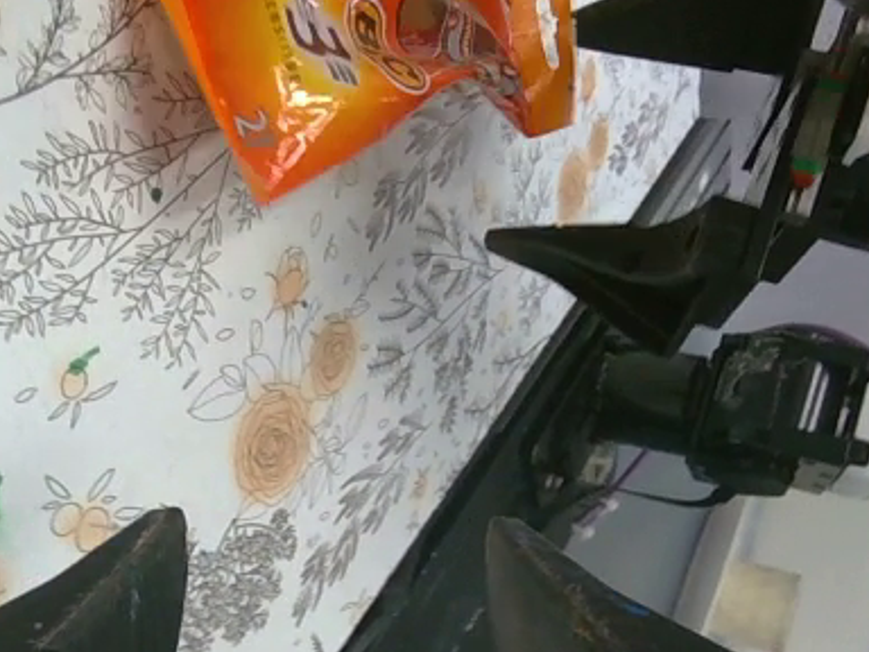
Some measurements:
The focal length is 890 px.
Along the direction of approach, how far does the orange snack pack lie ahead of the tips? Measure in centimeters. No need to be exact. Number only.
13

